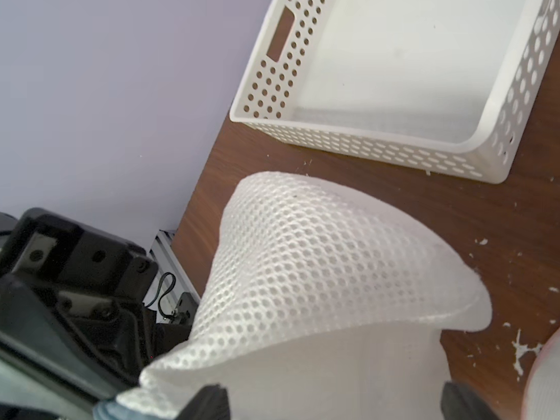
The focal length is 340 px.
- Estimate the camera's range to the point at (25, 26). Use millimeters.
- 554mm
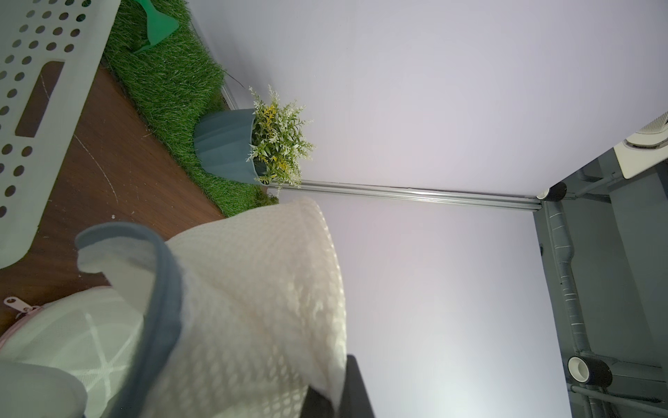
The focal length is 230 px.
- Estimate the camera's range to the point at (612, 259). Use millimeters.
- 1500mm
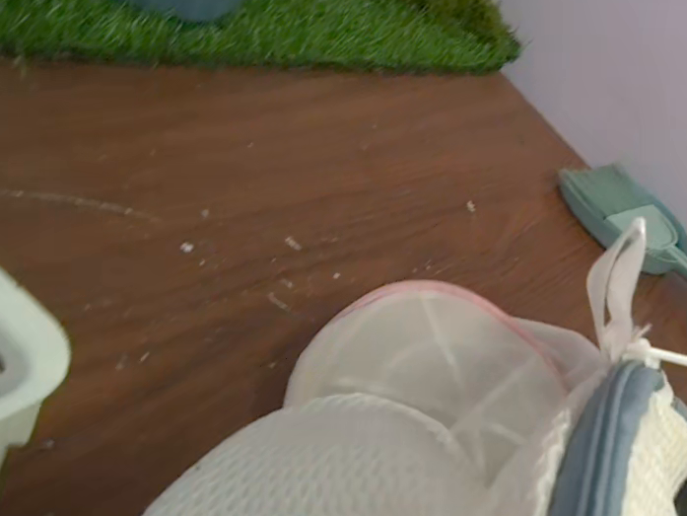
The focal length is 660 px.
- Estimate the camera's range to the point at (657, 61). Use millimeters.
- 609mm
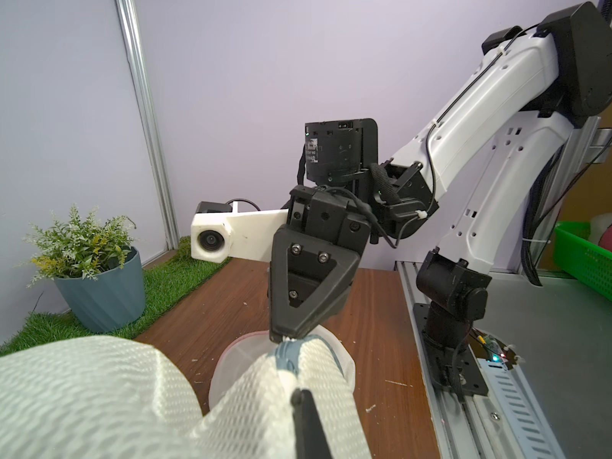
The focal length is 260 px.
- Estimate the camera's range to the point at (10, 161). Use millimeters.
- 427mm
